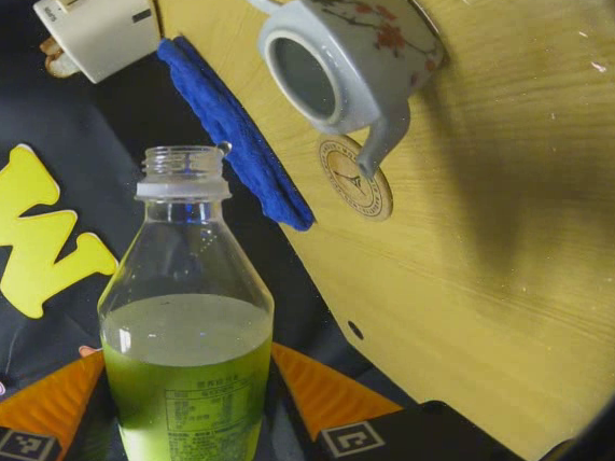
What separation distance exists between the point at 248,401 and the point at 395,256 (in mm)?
270

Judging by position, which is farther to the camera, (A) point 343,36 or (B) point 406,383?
(B) point 406,383

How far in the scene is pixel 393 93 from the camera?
11.0 cm

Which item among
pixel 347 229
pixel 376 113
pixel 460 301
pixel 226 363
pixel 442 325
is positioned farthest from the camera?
pixel 347 229

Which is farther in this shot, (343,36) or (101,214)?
(101,214)

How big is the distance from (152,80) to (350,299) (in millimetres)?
588

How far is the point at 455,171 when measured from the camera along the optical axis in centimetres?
19.1

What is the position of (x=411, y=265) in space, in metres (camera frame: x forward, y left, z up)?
(0.324, -0.103, -0.038)

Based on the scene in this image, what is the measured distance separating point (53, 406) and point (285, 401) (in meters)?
0.071

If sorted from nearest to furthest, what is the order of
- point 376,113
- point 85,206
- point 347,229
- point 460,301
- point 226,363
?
point 226,363 < point 376,113 < point 460,301 < point 347,229 < point 85,206

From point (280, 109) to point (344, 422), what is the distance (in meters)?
0.337

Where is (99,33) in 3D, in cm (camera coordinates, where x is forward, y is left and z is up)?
(32.0, 24.8, 29.8)

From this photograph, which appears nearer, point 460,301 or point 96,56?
point 460,301

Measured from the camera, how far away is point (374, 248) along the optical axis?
1.270 feet

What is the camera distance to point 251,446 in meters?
0.113

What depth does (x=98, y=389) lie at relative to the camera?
0.089 m

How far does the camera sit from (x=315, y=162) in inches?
14.46

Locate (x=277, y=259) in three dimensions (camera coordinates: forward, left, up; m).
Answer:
(0.724, 0.062, -0.068)

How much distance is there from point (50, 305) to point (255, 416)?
715 millimetres

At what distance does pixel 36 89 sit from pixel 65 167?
0.612ft

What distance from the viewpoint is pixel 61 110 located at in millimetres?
467

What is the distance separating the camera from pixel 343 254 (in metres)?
0.507

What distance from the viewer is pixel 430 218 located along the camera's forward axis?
24.8cm
